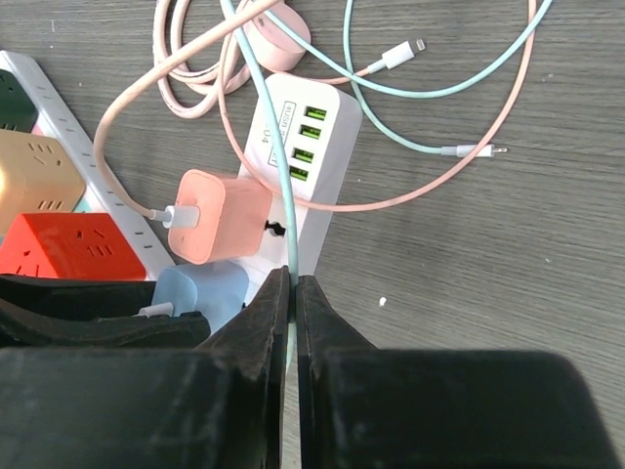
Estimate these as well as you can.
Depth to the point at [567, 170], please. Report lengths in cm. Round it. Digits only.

19

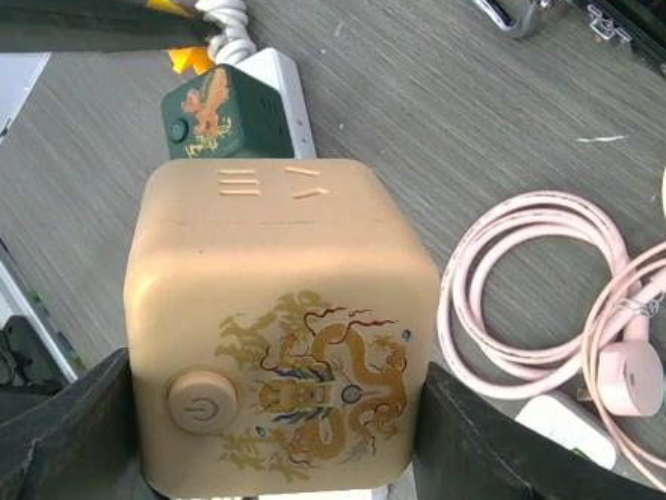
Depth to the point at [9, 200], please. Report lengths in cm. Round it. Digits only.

60

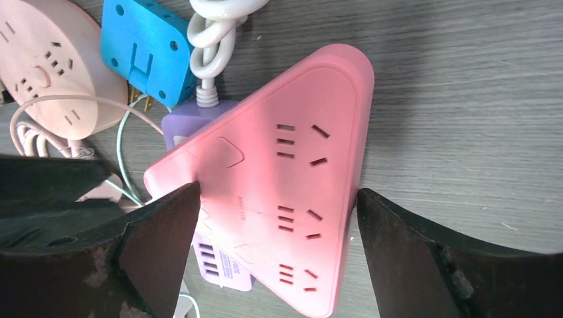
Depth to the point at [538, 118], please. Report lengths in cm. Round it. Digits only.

14

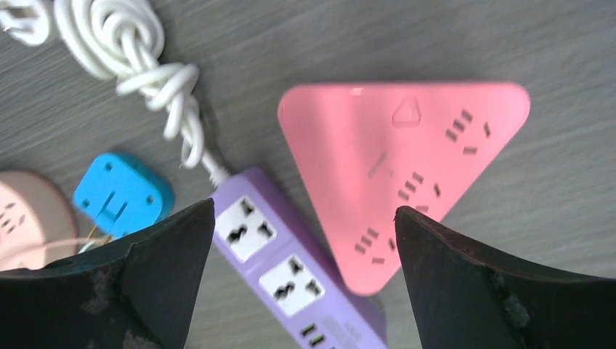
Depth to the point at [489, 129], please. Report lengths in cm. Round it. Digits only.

17

